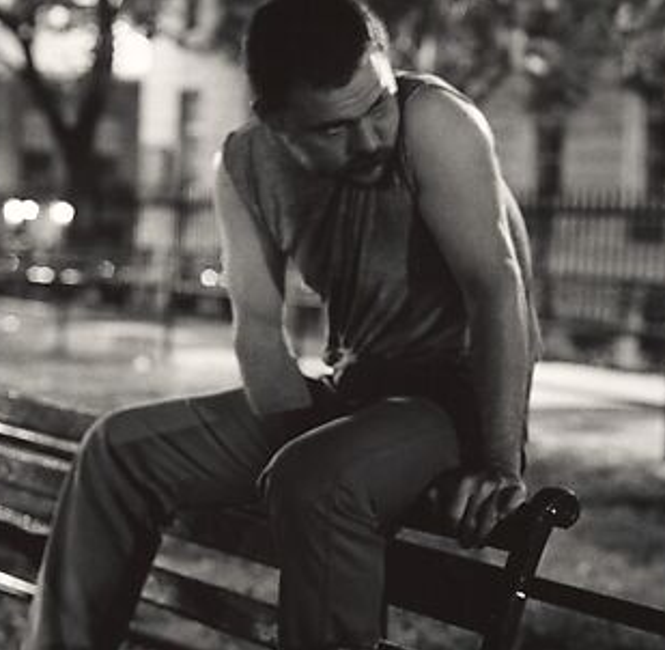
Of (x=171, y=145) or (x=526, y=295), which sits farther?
(x=171, y=145)

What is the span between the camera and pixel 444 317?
3.26 m

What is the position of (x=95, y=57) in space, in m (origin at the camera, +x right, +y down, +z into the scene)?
(-3.85, -4.36, 29.29)

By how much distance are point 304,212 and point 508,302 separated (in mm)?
487

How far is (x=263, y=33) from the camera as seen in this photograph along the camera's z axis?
2994mm

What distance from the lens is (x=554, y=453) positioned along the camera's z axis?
404 inches

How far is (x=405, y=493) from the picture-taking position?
2.96 meters

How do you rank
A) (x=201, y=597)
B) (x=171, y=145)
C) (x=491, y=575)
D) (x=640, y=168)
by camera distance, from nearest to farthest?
(x=491, y=575) → (x=201, y=597) → (x=640, y=168) → (x=171, y=145)

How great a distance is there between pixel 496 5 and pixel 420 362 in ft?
40.3

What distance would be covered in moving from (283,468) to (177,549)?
438 cm

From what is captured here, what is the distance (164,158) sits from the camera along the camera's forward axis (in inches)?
1305

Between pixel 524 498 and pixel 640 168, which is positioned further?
pixel 640 168

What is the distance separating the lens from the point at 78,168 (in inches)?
1214

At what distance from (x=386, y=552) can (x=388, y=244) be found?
55 centimetres

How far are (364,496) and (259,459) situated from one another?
0.50 meters

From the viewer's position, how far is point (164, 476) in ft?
10.8

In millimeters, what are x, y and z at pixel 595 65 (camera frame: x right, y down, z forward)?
(2840, -2806, 19677)

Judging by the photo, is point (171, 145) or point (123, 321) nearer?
point (123, 321)

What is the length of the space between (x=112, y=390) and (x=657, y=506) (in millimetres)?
5203

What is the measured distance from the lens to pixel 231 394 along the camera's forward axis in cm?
334

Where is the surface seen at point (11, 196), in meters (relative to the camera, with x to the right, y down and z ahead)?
(-4.88, -1.95, 27.38)

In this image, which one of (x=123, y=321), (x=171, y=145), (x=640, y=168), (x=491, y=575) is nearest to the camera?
(x=491, y=575)

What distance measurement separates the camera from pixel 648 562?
7284 millimetres
